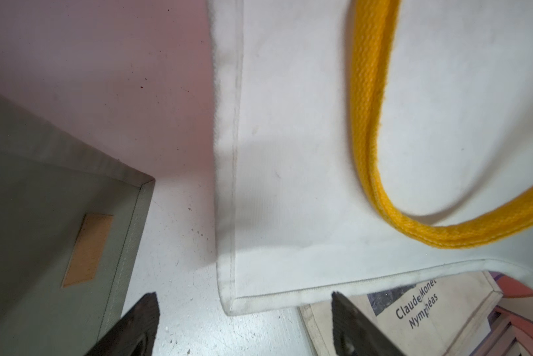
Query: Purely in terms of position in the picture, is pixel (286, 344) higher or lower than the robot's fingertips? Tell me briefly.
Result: Pixel (286, 344) is lower in the picture.
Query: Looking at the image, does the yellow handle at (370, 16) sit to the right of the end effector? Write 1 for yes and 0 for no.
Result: 1
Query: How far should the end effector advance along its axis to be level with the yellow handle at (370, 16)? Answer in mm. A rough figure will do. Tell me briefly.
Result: 29 mm from the fingertips.
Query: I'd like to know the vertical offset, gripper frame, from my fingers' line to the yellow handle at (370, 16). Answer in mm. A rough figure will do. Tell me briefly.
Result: The yellow handle at (370, 16) is 101 mm up.
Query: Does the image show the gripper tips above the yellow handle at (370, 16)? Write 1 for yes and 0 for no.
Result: 0.
